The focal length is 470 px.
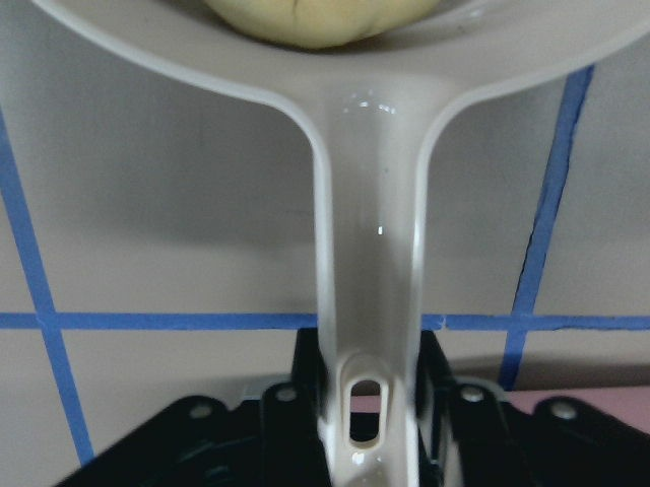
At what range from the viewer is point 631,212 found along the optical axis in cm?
21.1

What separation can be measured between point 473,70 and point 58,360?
22.7cm

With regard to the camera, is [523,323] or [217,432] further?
[523,323]

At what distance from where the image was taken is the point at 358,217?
14.0cm

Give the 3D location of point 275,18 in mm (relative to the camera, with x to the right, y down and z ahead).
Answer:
(-16, -65, 137)

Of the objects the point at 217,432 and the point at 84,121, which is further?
the point at 84,121

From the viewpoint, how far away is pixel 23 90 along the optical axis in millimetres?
183

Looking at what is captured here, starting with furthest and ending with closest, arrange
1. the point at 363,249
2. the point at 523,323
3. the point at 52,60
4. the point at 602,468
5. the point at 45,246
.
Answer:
the point at 523,323
the point at 45,246
the point at 52,60
the point at 363,249
the point at 602,468

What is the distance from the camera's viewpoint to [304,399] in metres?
0.101

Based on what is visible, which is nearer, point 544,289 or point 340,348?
point 340,348

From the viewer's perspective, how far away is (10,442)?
0.822 feet

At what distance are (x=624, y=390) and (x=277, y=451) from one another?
0.234m

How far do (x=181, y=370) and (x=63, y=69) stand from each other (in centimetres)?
14.5

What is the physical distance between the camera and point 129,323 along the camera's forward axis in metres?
0.224

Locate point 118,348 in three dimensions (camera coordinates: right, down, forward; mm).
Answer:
(-103, 52, 229)

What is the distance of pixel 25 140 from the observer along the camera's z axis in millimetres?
191

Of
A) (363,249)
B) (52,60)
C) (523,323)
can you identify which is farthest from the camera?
(523,323)

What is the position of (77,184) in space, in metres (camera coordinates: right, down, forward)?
(-0.107, -0.025, 0.199)

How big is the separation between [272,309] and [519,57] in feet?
0.489

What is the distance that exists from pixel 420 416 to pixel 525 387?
0.144 meters

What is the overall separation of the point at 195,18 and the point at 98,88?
67 mm

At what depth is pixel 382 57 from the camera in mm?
143

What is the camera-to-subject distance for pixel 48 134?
0.624 ft
